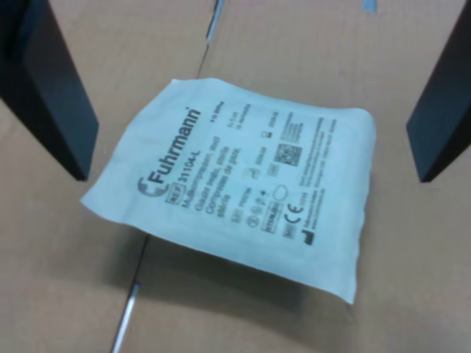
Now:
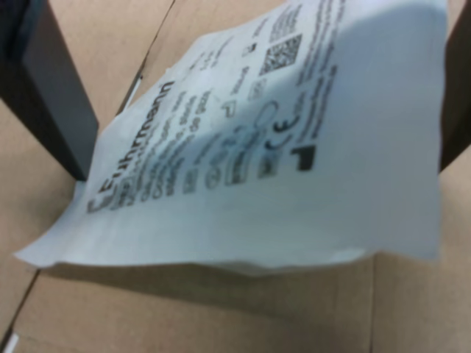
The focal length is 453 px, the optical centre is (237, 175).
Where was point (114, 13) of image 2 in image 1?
[164, 67]
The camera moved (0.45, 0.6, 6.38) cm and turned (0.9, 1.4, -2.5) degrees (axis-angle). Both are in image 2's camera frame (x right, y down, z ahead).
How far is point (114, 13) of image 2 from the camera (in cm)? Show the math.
Same point in image 1: (164, 67)
Lens distortion: small
Without the rotation = (164, 67) rotated by (-0.9, -1.4, 2.5) degrees = (158, 71)
Disparity in y = 71 - 13 = 58 px
Pixels from centre = 71 - 175 = -104 px
Depth = (focal length * move down - pixels from centre * move ahead) / disparity = (453 * 0.6 - (-104) * 6.38) / 58 = (271.8 - (-663.52)) / 58 = 935.32 / 58 = 16.1 cm
